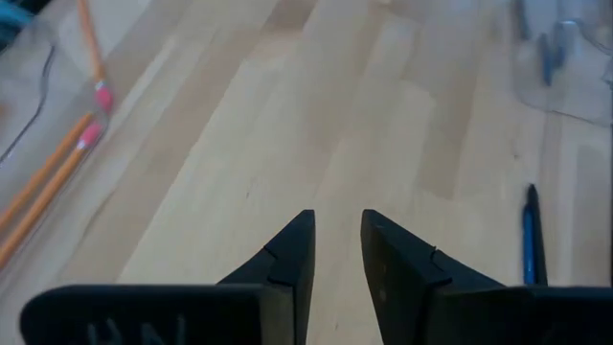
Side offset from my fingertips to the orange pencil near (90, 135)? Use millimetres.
Just about 236 mm left.
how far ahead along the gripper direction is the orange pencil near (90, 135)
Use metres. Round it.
0.21 m along the approach axis.
